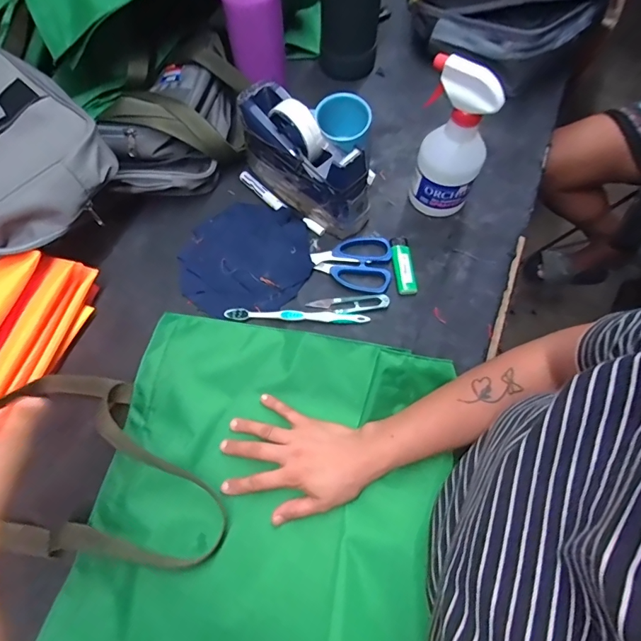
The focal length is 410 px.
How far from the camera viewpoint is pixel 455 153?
0.49 meters

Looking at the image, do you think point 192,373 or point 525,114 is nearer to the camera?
point 192,373

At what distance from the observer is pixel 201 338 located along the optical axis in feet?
1.61

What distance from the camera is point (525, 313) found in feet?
4.59

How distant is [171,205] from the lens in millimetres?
593

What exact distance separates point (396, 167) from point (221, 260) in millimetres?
288

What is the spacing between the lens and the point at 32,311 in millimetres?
445

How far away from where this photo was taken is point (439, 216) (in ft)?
1.91

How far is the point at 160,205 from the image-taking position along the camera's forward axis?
58.8 cm

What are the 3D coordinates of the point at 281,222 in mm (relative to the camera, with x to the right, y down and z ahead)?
(-55, -136, 564)

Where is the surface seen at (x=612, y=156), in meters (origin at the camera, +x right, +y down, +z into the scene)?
(0.618, -0.349, 0.909)

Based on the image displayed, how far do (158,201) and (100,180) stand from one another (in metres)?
0.14

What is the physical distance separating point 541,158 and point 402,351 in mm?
400

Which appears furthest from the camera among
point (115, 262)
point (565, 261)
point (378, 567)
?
point (565, 261)

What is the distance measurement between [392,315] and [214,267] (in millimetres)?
244

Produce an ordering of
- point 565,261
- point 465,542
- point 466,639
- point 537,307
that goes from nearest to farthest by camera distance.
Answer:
point 466,639
point 465,542
point 565,261
point 537,307

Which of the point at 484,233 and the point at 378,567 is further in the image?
the point at 484,233

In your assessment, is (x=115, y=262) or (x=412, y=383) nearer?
(x=412, y=383)

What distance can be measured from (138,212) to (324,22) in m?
0.42

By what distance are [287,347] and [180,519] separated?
216mm

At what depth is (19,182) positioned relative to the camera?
0.41 m

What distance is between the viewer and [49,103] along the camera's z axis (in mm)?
465

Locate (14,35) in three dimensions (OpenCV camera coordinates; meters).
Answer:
(-0.431, -0.401, 0.549)
